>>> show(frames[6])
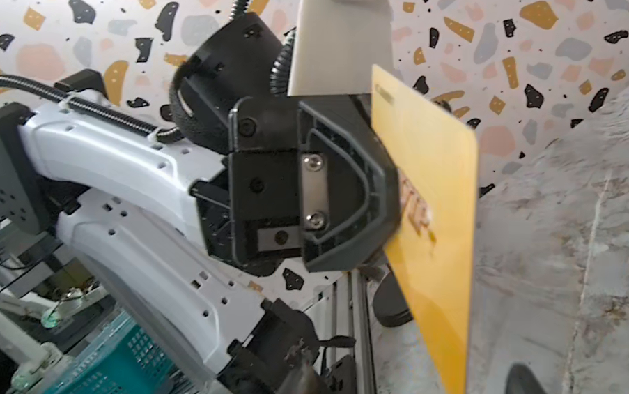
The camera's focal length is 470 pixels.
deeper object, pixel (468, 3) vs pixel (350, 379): Pixel (468, 3)
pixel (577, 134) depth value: 63.8 cm
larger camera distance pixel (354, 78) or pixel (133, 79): Pixel (133, 79)
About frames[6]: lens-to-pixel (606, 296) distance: 40.3 cm
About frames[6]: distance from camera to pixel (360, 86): 21.0 cm
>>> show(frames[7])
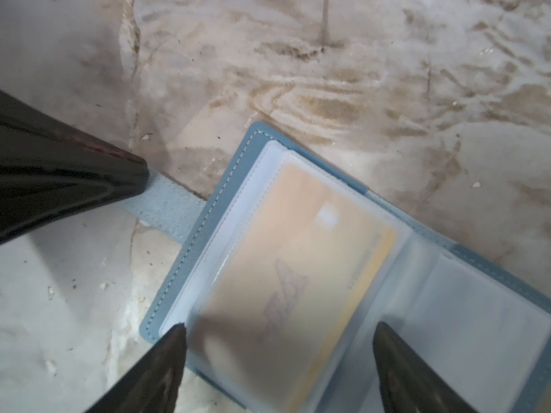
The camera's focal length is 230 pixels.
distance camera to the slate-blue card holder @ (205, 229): 10.1 cm
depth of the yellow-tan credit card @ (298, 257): 9.7 cm
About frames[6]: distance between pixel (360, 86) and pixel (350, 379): 44.2 cm
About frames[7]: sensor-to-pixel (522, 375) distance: 9.0 cm
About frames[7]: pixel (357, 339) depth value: 9.4 cm
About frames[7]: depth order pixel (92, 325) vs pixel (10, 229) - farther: Pixel (92, 325)
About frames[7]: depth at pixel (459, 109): 10.4 cm
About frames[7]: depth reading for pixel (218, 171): 10.8 cm
